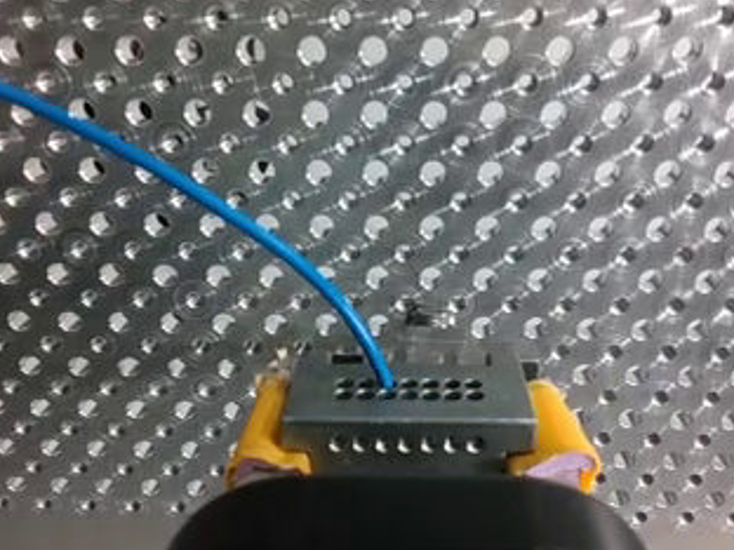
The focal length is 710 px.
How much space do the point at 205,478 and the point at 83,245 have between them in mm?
111

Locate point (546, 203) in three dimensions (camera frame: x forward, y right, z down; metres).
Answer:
(0.247, 0.063, -0.025)

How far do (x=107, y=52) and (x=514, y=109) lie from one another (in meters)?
0.135

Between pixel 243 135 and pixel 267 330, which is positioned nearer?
pixel 243 135

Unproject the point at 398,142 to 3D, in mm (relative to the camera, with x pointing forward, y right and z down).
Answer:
(246, 11, -46)

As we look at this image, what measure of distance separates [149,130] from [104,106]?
0.053ft

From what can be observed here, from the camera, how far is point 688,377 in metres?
0.268

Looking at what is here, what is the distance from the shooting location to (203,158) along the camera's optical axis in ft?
0.825

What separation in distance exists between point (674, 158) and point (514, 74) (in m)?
0.062

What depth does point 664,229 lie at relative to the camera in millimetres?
248

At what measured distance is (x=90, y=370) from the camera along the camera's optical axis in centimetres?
28.9

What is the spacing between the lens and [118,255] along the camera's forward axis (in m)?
0.268

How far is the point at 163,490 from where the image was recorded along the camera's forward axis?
311 millimetres

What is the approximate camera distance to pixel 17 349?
0.288 m

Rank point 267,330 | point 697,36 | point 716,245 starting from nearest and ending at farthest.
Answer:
point 697,36 → point 716,245 → point 267,330

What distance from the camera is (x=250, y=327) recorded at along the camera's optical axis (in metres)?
0.276

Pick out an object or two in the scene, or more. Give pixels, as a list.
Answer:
- blue cable (191, 189)
- grey connector (410, 407)

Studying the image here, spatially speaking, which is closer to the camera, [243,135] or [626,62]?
[626,62]
